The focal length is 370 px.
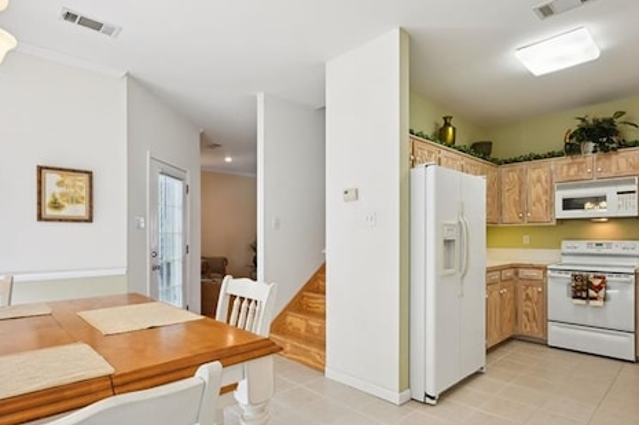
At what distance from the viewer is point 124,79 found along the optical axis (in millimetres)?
3722

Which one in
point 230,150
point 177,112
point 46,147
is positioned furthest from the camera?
point 230,150

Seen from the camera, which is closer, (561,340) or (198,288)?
(561,340)

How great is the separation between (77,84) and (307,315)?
3.01 metres

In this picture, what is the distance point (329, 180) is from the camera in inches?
132

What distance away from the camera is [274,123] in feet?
14.0

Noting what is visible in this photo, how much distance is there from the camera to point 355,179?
10.2 feet

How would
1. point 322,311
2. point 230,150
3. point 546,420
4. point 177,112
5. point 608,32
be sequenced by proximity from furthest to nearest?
point 230,150
point 177,112
point 322,311
point 608,32
point 546,420

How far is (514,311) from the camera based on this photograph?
161 inches

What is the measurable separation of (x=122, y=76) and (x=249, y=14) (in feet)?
5.43

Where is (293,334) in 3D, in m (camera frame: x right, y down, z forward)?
(-0.27, 1.34, 4.01)

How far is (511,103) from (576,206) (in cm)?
136

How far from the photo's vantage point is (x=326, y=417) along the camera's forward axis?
8.08ft

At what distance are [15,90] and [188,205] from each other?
236cm

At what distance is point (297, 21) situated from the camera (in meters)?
2.78

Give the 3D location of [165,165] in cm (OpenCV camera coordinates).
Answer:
(-179, -53, 459)

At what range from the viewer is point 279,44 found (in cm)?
313

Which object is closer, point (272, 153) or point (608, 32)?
point (608, 32)

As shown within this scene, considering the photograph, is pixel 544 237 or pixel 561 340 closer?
pixel 561 340

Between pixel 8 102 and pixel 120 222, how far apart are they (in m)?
1.19

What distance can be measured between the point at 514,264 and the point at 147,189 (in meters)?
4.13

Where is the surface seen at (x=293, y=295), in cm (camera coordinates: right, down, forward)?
(-29, 98, 434)

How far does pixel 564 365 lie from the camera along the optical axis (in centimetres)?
329
